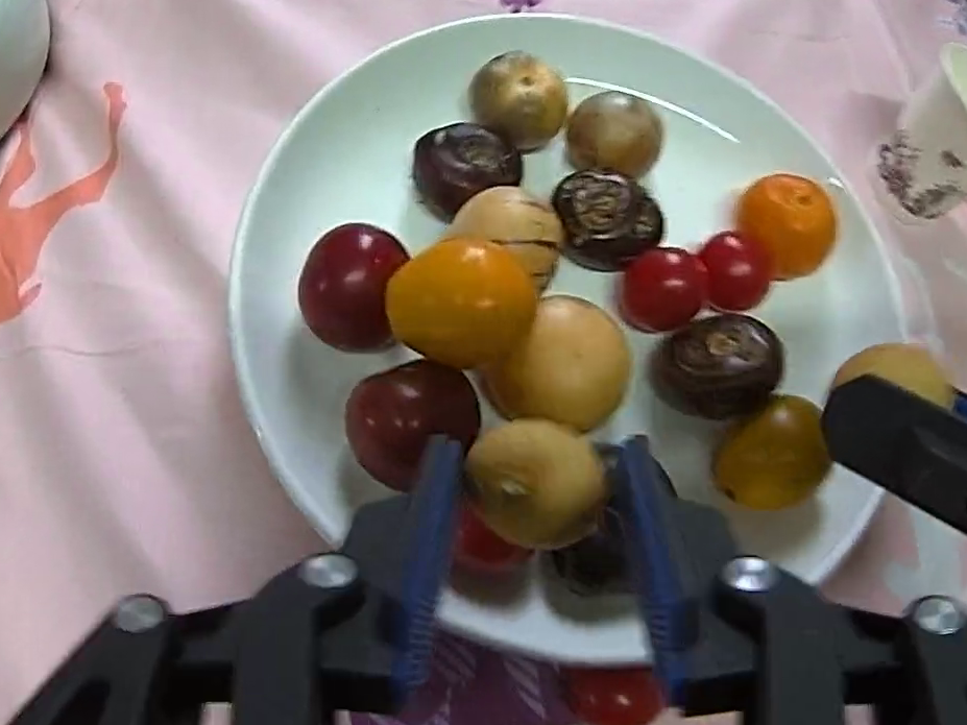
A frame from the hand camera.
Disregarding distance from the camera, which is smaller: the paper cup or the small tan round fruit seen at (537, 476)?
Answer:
the small tan round fruit
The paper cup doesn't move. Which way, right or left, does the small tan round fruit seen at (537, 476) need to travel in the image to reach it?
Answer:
right
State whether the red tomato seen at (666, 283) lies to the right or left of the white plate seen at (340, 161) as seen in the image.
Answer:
right
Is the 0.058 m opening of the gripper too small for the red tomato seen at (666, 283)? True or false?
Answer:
false
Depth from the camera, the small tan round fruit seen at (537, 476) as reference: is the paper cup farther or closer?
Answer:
farther
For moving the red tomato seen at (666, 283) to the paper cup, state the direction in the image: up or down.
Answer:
up
